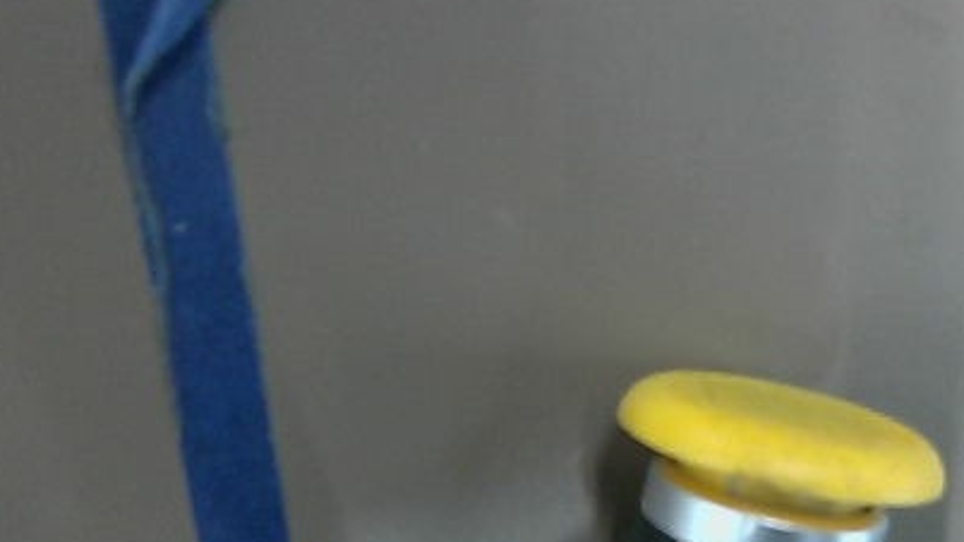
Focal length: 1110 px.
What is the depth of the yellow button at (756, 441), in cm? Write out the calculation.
Physical size ≈ 3.8 cm
Edge pixels: (618, 410), (944, 483)
Size in pixels = sqrt((944 - 618)^2 + (483 - 410)^2) = 334 px
Depth = focal length * physical size / size in pixels = 1110 * 3.8 / 334 = 12.6 cm
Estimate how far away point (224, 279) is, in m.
0.123
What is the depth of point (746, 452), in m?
0.117
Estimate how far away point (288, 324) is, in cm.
12.7
